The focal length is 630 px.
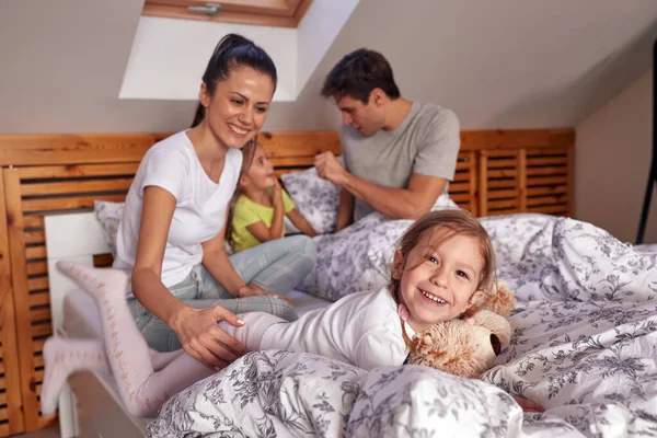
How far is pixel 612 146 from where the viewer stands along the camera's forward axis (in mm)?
3490

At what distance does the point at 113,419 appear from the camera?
4.74 ft

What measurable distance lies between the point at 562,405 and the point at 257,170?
1476 mm

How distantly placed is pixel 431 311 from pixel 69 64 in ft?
4.98

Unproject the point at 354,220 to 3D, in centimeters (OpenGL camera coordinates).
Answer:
(10, -1, -242)

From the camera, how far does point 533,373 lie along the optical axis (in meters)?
1.01

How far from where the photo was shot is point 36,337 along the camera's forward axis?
2.30 meters

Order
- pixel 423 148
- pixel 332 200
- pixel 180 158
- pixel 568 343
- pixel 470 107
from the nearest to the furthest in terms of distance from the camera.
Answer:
pixel 568 343 → pixel 180 158 → pixel 423 148 → pixel 332 200 → pixel 470 107

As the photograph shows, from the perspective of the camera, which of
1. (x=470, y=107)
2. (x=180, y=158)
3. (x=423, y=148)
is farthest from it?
(x=470, y=107)

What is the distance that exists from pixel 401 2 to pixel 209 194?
1.17 metres

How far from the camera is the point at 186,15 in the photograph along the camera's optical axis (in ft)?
7.55

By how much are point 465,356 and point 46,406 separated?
1129 mm

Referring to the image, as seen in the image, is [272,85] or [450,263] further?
[272,85]

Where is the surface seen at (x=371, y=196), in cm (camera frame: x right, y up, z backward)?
(14, 7, -205)

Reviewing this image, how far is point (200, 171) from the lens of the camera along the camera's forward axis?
1526 mm

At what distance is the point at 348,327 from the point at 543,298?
2.02ft

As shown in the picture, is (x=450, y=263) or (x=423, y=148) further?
(x=423, y=148)

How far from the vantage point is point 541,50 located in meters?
2.88

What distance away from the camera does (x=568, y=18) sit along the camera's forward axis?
2713 millimetres

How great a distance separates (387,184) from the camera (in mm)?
2207

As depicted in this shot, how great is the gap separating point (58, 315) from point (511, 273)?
5.19ft

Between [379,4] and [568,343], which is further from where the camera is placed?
[379,4]

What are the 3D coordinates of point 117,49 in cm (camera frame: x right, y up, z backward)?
(-68, 55, -205)
